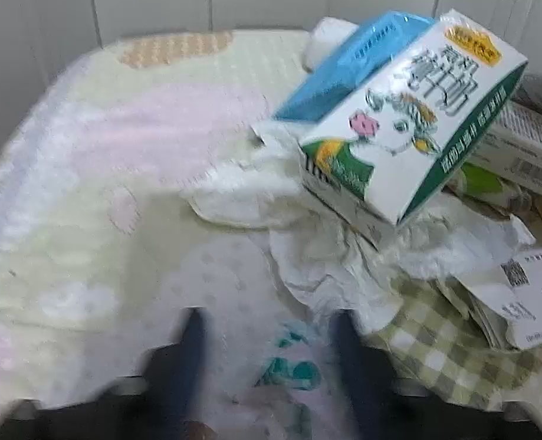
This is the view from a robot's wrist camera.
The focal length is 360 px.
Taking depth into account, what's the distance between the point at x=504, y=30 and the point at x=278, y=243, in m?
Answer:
1.214
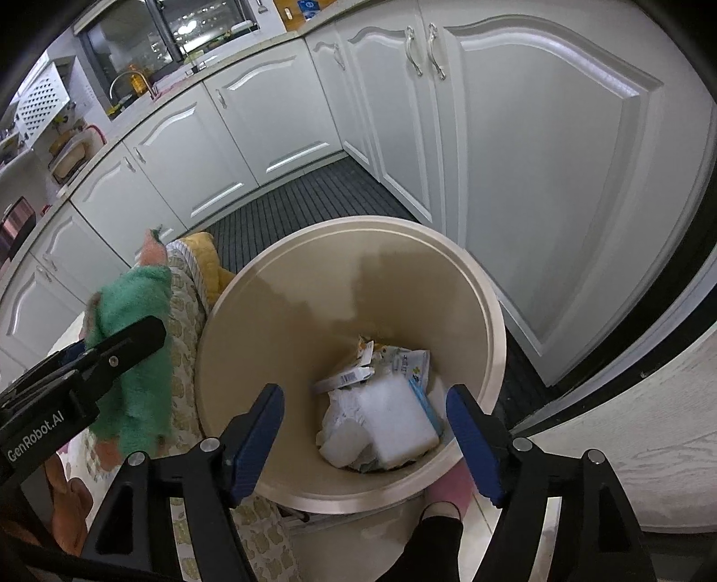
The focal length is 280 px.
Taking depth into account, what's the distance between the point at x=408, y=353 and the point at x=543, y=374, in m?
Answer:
0.326
